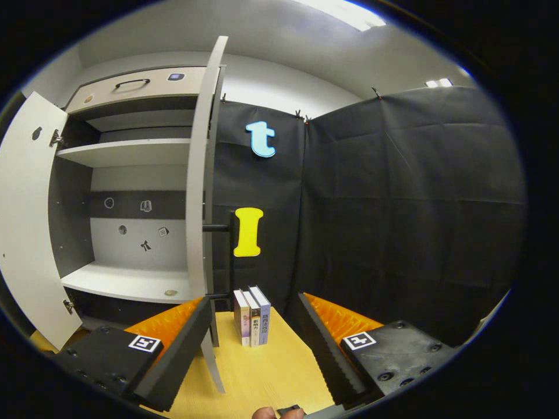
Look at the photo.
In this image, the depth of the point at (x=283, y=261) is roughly 117.3 cm.
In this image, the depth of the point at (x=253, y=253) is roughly 106.4 cm.
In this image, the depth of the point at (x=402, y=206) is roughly 70.0 cm.
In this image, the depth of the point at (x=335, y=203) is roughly 102.3 cm.
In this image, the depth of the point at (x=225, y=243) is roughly 99.3 cm.
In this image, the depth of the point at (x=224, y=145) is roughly 101.3 cm.
